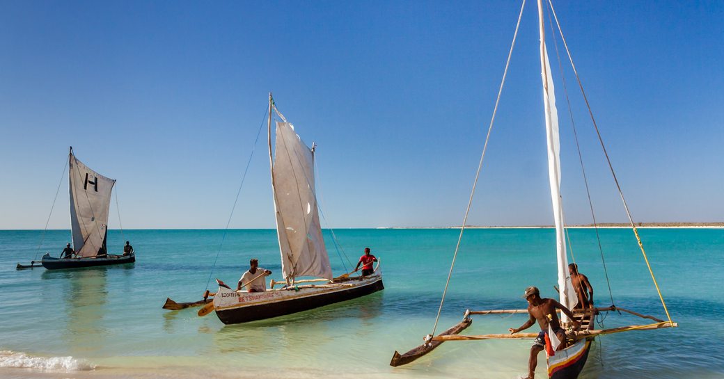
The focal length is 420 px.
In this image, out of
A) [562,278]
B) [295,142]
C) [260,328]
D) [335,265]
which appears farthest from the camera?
[335,265]

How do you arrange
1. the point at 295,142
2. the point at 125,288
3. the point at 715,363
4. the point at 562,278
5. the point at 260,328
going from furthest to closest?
1. the point at 125,288
2. the point at 295,142
3. the point at 260,328
4. the point at 715,363
5. the point at 562,278

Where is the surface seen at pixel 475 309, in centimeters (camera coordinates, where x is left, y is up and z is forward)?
(-465, -492, 1741)

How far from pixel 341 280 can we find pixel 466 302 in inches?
224

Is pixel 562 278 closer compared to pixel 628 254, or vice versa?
pixel 562 278

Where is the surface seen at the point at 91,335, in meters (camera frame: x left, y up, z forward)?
(8.56, -4.63, 13.41)

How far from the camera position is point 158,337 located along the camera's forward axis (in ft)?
43.0

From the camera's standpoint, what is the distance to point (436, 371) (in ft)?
31.5

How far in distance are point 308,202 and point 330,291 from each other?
3654 millimetres

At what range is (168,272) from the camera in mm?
34375

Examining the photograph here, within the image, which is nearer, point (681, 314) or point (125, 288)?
point (681, 314)

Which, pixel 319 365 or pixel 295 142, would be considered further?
pixel 295 142

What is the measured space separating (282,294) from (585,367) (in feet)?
31.1

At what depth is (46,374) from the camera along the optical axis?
965 cm

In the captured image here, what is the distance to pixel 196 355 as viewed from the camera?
1122 cm

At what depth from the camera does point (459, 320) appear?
593 inches

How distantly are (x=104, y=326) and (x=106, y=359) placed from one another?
15.2 feet

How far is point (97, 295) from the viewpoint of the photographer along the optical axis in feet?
72.8

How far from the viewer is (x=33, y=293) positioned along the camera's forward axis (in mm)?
22406

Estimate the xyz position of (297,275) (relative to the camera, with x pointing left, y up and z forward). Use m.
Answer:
(2.54, -3.40, 16.70)

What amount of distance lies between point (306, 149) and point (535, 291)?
11.7 meters

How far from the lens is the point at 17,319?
15.9 meters

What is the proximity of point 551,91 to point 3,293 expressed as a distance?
27667 millimetres
